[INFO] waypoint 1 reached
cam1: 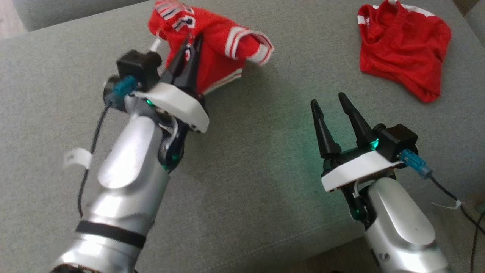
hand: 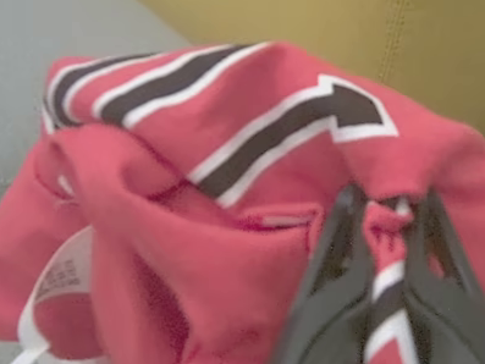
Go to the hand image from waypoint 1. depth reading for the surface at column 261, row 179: 10 cm.
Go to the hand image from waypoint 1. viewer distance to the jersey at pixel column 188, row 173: 11 cm.
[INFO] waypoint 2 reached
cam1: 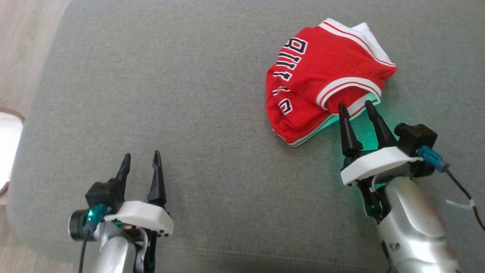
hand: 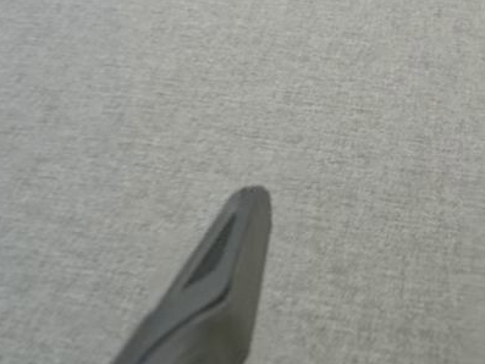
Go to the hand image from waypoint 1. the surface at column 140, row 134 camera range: 11 cm.
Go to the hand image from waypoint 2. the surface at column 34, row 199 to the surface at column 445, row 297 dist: 12 cm.
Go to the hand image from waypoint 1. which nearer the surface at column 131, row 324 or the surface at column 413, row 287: The surface at column 413, row 287.
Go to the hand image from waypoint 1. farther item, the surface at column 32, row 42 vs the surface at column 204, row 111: The surface at column 32, row 42.
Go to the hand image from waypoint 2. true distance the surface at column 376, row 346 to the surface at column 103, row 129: 11 cm.
